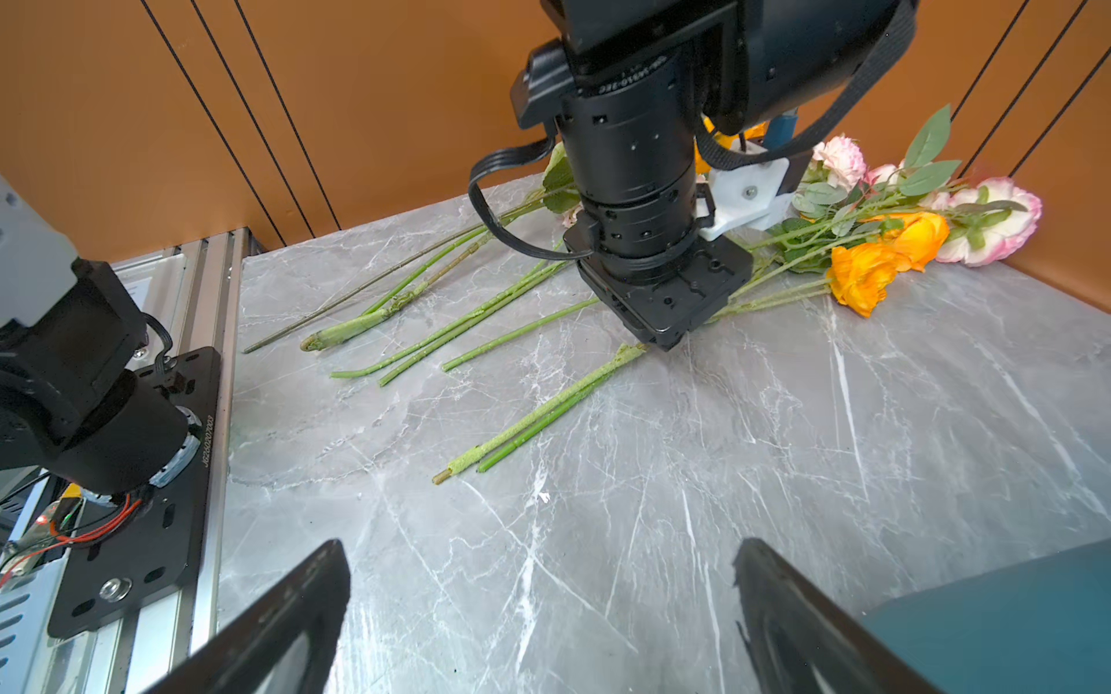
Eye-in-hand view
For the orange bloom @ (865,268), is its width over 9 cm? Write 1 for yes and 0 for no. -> 0
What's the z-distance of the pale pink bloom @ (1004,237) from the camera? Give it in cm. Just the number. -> 35.5
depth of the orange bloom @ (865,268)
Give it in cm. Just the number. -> 33.2
